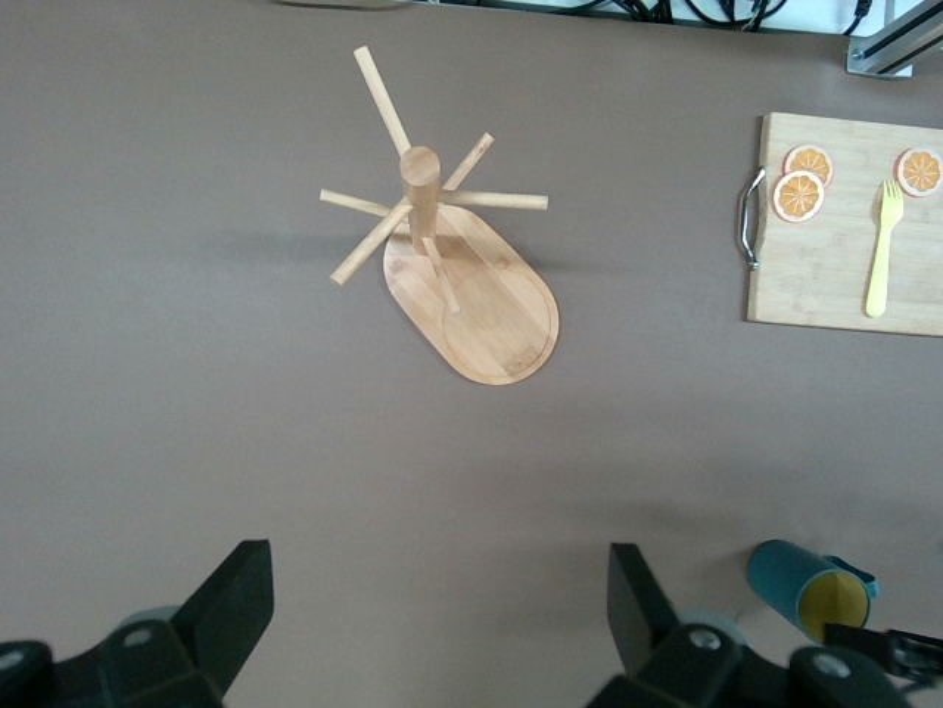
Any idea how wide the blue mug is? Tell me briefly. About 80 mm, judging by the image.
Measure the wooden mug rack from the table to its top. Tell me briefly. It stands 316 mm high.
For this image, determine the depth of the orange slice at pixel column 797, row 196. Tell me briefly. Depth: 642 mm.
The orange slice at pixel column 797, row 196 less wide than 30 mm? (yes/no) no
